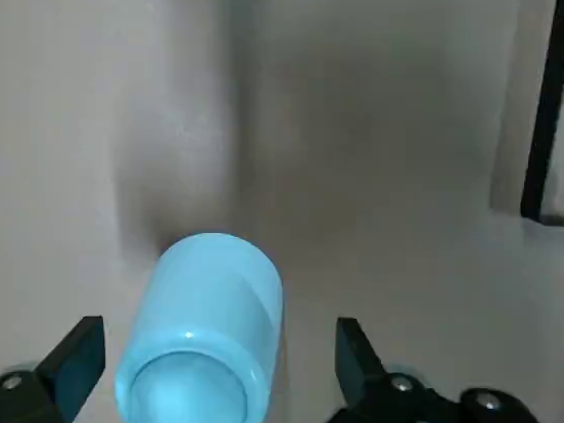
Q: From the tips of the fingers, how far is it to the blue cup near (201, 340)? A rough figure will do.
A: About 3 cm.
